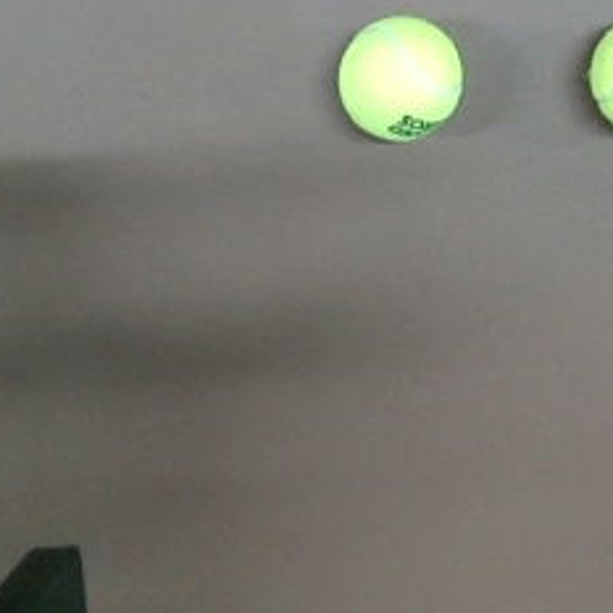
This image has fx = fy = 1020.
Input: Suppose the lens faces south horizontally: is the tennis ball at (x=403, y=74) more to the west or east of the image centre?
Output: west
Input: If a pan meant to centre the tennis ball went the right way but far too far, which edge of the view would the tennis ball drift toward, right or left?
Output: left
